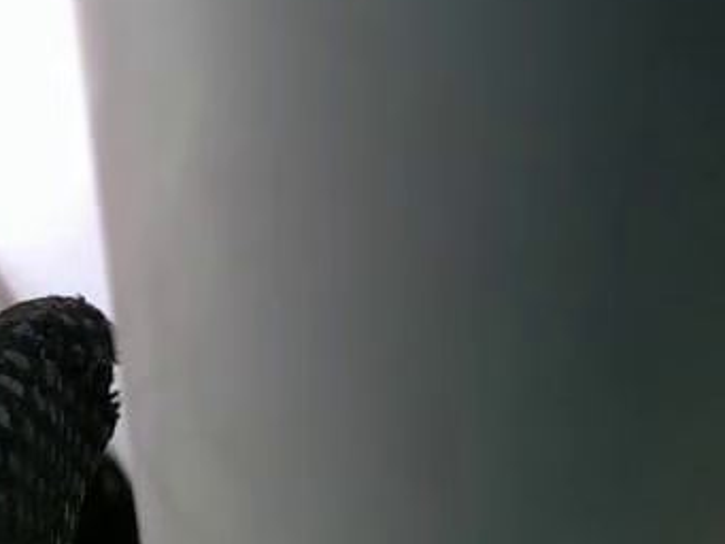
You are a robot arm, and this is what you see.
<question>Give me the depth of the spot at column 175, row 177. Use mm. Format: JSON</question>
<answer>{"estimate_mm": 66}</answer>
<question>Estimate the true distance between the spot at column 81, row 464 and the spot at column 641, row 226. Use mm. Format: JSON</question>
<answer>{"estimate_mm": 57}</answer>
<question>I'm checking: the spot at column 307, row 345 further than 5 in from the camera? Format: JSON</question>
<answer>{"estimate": false}</answer>
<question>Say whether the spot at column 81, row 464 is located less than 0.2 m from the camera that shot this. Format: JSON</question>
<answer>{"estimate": true}</answer>
